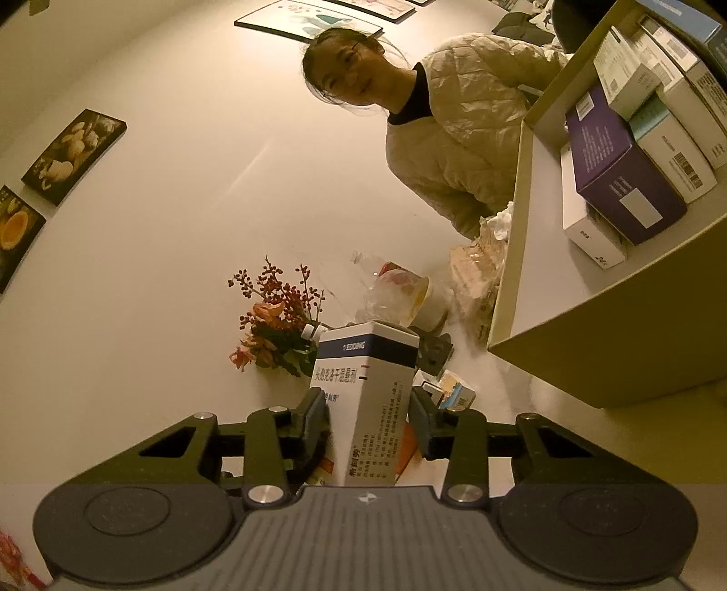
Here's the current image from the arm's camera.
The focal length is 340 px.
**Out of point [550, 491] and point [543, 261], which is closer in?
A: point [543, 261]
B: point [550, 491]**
B

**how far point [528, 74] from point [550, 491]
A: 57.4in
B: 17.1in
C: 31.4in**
C

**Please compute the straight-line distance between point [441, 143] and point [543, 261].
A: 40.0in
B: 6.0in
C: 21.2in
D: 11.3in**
C

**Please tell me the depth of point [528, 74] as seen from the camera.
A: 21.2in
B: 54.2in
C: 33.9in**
A

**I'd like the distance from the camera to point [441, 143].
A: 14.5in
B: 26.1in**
B

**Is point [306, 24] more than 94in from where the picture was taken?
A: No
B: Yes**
A

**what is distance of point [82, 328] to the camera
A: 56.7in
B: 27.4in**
B

